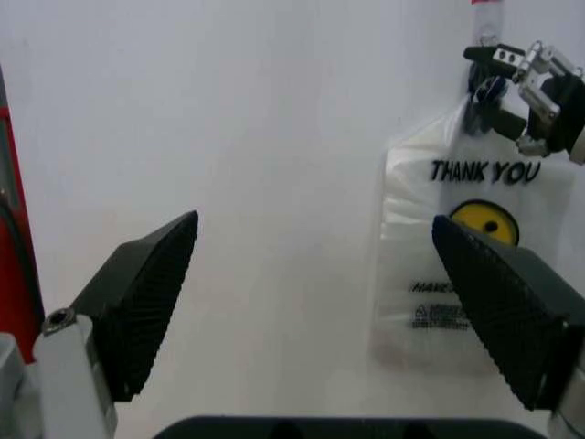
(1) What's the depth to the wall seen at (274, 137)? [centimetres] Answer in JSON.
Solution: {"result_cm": 49.4}
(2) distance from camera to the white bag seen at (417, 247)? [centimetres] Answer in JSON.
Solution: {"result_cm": 48.7}
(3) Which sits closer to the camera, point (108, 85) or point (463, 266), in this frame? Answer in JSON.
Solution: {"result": "point (463, 266)"}
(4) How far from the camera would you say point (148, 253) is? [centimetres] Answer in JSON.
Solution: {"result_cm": 9.2}
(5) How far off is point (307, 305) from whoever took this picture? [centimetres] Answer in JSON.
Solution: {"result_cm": 54.5}
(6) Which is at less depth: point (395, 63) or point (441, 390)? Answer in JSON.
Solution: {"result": "point (395, 63)"}
